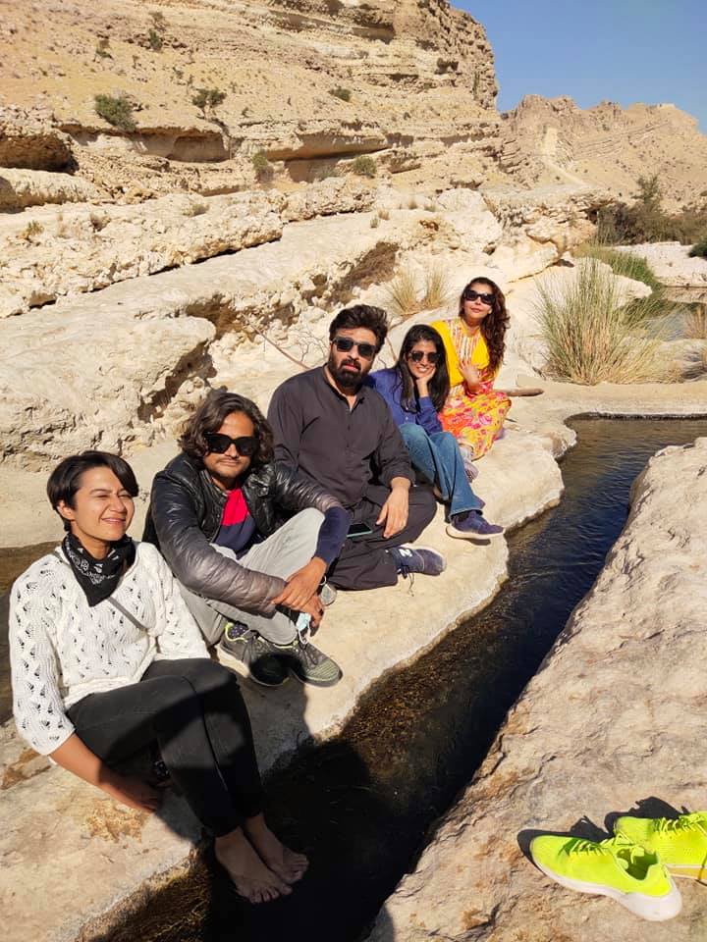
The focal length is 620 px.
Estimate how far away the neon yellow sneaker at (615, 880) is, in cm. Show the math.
Edge pixels: (530, 840), (682, 901)
True size parallel to the image plane ≈ 42.8 cm
Size in the image = √((682 − 530)² + (901 − 840)²) = 164 px
Depth = focal length × true size ÷ size in the image = 620 × 42.8 ÷ 164 = 161.8 cm
